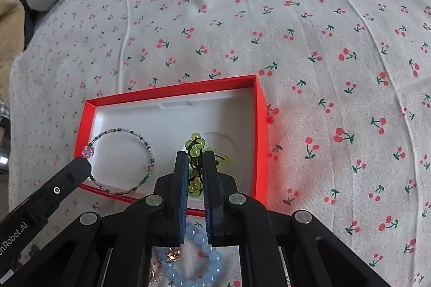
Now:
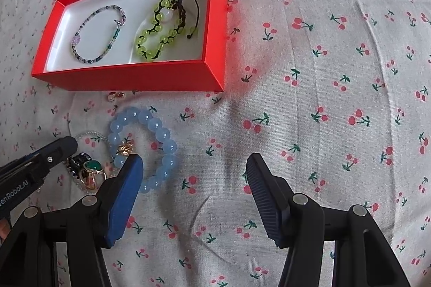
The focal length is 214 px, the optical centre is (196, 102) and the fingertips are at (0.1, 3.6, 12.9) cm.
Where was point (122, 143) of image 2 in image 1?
[170, 250]
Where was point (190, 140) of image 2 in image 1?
[235, 253]
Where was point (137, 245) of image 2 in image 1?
out of view
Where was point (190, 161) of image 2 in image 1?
[235, 269]
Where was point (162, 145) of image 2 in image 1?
[208, 255]
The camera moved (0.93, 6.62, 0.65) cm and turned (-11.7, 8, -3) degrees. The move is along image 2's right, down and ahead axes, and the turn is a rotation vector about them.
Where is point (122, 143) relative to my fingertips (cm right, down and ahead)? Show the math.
Same point in image 1: (170, 250)
Lens distortion: too large to triangulate
Depth ≈ 18.2 cm
Right of the camera ≈ -6.6 cm
Down from the camera ≈ 3.7 cm
Offset = (right, down, depth) − fingertips = (-6.6, 3.7, 18.2) − (0.1, 3.6, 12.9) = (-6.7, 0.1, 5.3) cm
Between the fingers? no
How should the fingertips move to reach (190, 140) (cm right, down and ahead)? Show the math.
Same point in image 1: (235, 253)
Lens distortion: too large to triangulate
Depth ≈ 16.4 cm
Right of the camera = (x − centre x) × depth / focal length = (190 − 196) × 16.4 / 214 = -0.5 cm
Down from the camera = (y − centre y) × depth / focal length = (140 − 102) × 16.4 / 214 = 2.9 cm
Offset = (right, down, depth) − fingertips = (-0.5, 2.9, 16.4) − (0.1, 3.6, 12.9) = (-0.6, -0.7, 3.5) cm
Between the fingers? no
